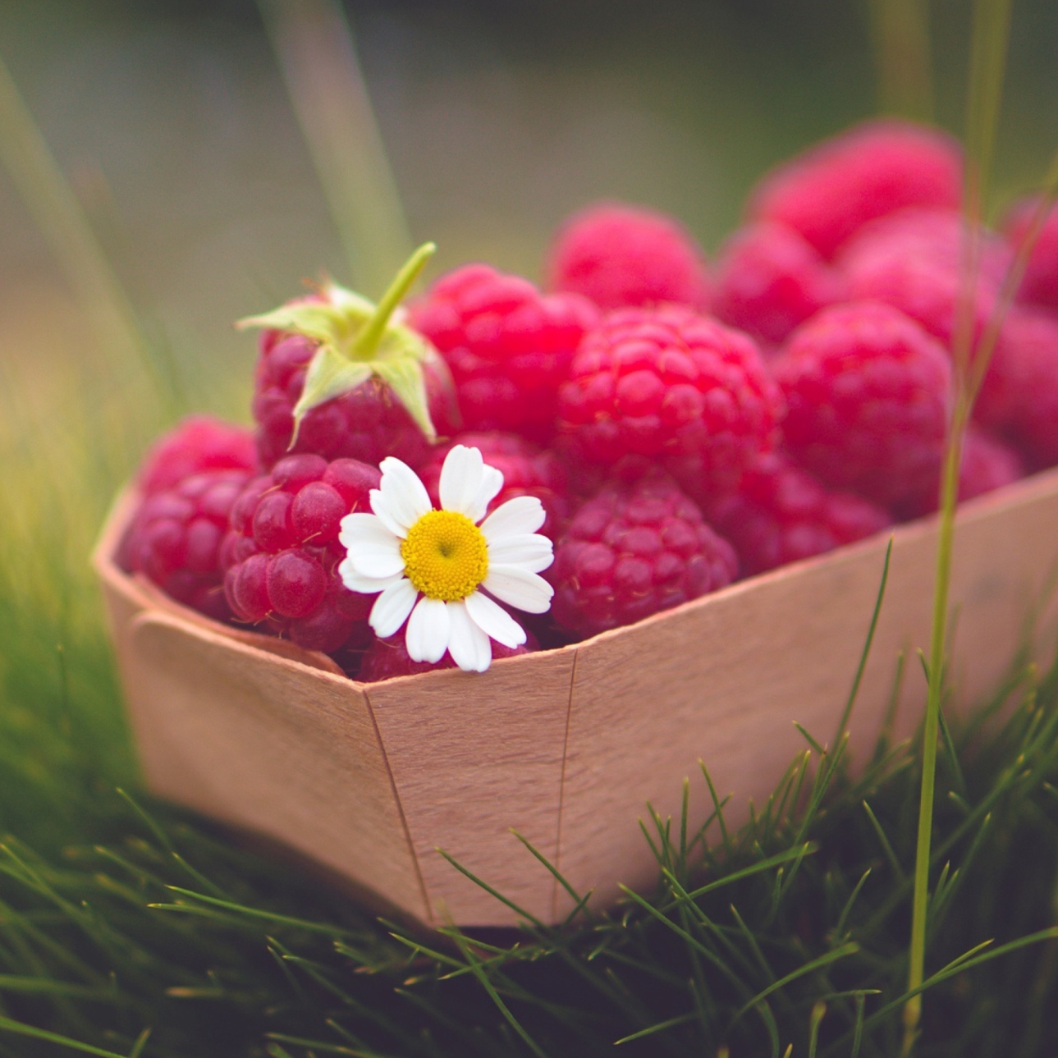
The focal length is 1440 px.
Do you know how wide the green calyx on berry is? Answer: about 2.0 centimeters
Verify: width of the raspberry at column 669, row 400 > 1 centimeter? Answer: yes
how wide the white daisy flower is? Answer: about 1.9 centimeters
